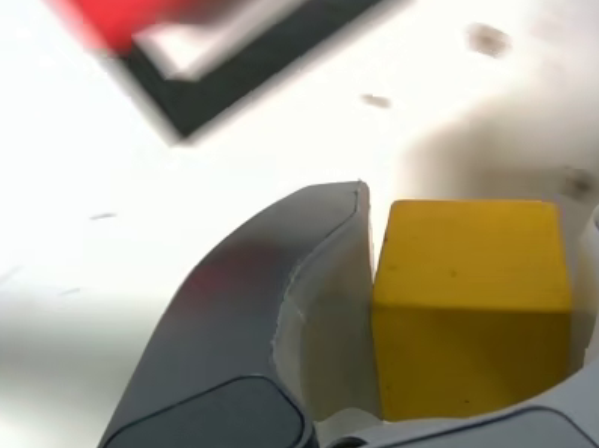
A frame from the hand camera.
Give me the depth of the spot at pixel (x=156, y=245). No need to be exact. Reply in plain English.
25 cm or so.
What's the z-distance of the yellow cube at (x=473, y=311) from the camera? No need to be exact. Reply in plain English.
Roughly 11 cm.
Need to know the nearer one: the spot at pixel (x=61, y=323) or the spot at pixel (x=530, y=258). Reply in plain English.
That's the spot at pixel (x=530, y=258).
Estimate depth: the spot at pixel (x=331, y=118). No need to be exact. Reply in plain English.
Its depth is about 20 cm.
need distance the spot at pixel (x=331, y=118) to the yellow cube at (x=473, y=311)
No need to be exact. Reply in plain English.
Approximately 11 cm.
Has the spot at pixel (x=132, y=418) got more than 10 cm of space between it and the camera?
no
